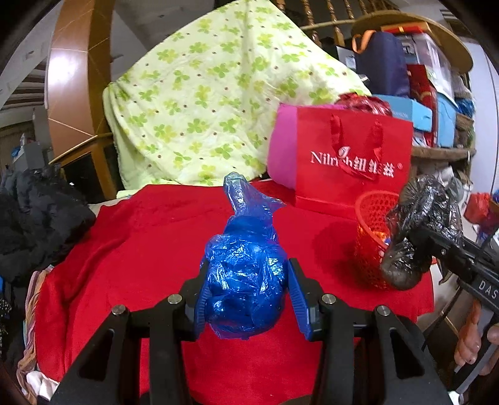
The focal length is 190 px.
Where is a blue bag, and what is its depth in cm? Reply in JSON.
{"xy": [245, 274], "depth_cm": 9.7}
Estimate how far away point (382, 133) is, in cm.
38.2
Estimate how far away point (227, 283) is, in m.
0.093
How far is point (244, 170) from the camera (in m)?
1.036
